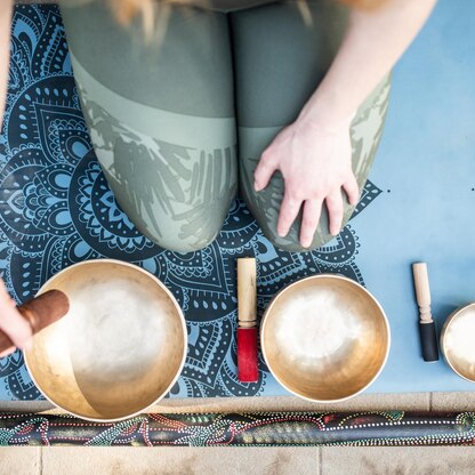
Operator: Teleop here, how wide is the bowl rim located at (177, 312) so I can set the jaws?
Robot: Around 9.9 inches across.
Operator: Would you mind estimating how wide the red felt grip is?
Robot: Probably around 1.2 inches.
Operator: What's the biggest dimension of the red felt grip?
Robot: It measures roughly 3.4 inches.
Operator: The red felt grip located at (248, 354) is how far from the bowl rim located at (177, 312)?
Robot: 5.3 inches
